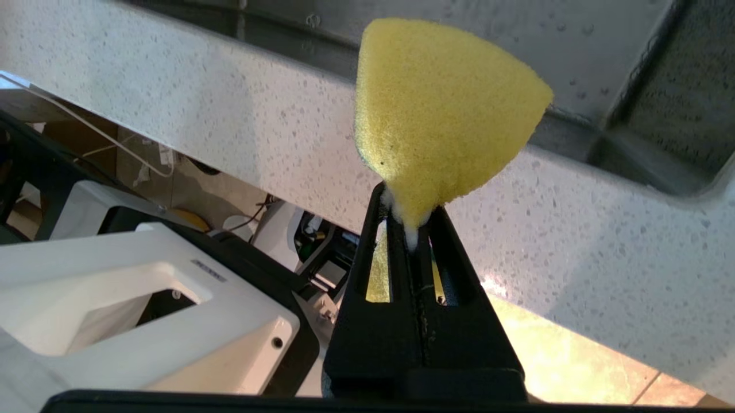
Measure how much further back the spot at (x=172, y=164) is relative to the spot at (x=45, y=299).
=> Approximately 131.3 cm.
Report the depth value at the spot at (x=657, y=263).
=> Approximately 22.3 cm.
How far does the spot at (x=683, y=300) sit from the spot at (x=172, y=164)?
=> Approximately 170.7 cm.
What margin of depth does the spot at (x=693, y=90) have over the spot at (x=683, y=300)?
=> Approximately 4.2 cm.
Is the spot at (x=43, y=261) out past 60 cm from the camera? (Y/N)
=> N.
